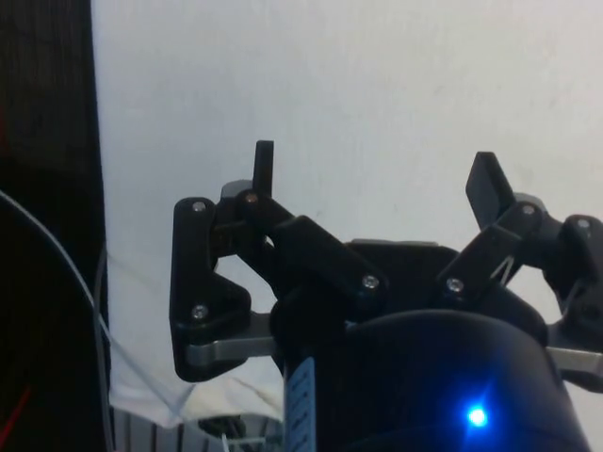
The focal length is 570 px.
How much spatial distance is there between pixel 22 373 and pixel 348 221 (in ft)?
5.145

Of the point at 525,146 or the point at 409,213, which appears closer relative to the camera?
the point at 525,146

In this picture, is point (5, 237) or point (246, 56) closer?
point (246, 56)

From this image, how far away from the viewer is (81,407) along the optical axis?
73.88 inches

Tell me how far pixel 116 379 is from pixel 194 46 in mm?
500

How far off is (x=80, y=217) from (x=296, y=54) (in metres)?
1.290

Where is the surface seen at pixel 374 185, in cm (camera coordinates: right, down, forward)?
(7.1, -5.1, 56.9)

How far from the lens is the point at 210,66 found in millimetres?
515

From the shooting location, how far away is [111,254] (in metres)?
0.662

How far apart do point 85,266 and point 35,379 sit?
42.3 centimetres

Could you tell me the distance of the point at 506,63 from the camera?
0.485 m

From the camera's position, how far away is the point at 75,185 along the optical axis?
156.4cm

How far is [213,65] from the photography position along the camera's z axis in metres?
0.514

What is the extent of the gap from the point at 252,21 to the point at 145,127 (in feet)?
0.501

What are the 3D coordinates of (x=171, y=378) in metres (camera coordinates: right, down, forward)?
(-0.179, 0.193, 0.781)

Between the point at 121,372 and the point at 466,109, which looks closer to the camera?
the point at 466,109

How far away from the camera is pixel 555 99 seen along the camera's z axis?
49.8 cm

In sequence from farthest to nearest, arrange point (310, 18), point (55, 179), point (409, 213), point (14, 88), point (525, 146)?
point (55, 179)
point (14, 88)
point (409, 213)
point (525, 146)
point (310, 18)

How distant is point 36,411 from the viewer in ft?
6.244

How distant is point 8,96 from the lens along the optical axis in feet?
4.684

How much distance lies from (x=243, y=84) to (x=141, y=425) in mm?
576

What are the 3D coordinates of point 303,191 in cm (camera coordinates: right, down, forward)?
(0.1, -4.6, 58.3)

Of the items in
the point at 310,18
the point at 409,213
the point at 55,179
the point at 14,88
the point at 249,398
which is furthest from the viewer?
the point at 55,179
